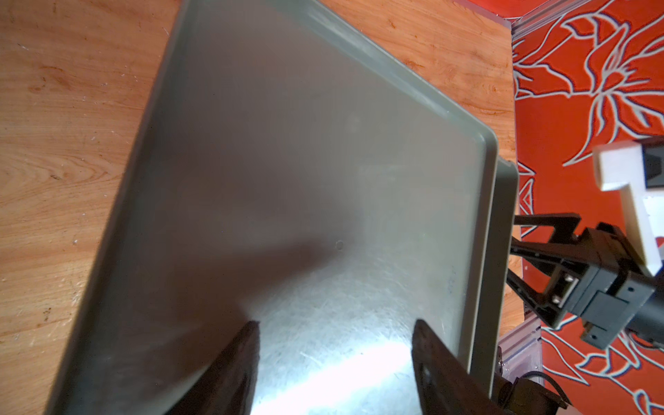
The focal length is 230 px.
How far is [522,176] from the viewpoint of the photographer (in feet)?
2.125

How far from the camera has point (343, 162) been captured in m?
0.120

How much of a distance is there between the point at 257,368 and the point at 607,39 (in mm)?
848

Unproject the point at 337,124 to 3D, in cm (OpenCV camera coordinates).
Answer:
(0.1, -3.7, 11.9)

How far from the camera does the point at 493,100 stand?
554mm

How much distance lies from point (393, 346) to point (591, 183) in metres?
0.706

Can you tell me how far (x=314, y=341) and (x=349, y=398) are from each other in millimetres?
38

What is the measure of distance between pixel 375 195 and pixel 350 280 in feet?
0.147

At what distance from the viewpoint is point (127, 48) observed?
238 mm

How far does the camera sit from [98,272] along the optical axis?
3.04 inches

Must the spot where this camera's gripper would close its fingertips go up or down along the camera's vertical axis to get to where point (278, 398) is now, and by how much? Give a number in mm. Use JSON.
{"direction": "down", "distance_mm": 32}

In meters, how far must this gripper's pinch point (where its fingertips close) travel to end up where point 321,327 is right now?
0.022

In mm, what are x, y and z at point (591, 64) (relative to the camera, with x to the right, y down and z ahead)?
(585, -292, 528)

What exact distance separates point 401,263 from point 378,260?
1.7cm

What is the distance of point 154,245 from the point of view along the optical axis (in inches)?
3.36

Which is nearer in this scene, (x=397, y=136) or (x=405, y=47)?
(x=397, y=136)

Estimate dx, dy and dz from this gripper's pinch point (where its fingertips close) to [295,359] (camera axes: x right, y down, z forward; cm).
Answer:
(-1.9, 1.8, 1.3)

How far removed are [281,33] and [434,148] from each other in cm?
10.6

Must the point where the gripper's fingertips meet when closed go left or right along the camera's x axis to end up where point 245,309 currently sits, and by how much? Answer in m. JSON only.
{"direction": "left", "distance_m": 0.038}

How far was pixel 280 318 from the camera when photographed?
106mm

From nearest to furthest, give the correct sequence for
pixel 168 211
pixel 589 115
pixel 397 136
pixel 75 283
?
1. pixel 168 211
2. pixel 397 136
3. pixel 75 283
4. pixel 589 115

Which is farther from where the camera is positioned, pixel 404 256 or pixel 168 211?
pixel 404 256

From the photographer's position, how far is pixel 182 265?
0.090 m

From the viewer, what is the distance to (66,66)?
0.711ft

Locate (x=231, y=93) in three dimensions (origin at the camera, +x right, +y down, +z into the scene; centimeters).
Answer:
(-4.3, -4.3, 9.8)

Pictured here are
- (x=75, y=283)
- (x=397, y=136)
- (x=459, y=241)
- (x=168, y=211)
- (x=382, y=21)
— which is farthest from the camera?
(x=382, y=21)

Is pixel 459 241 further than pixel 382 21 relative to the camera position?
No
